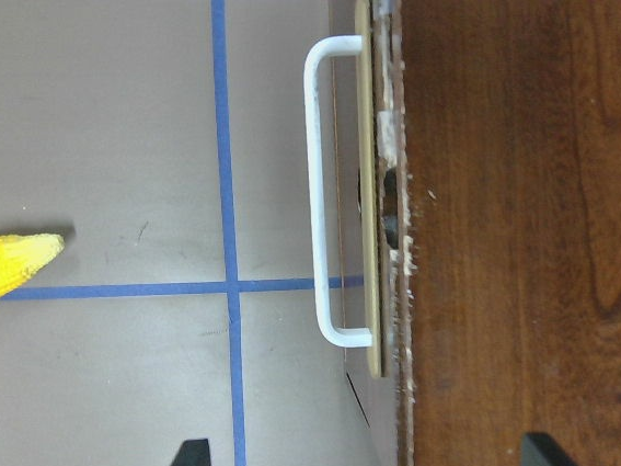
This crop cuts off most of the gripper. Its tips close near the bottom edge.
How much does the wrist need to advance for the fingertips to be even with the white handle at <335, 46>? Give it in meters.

0.119

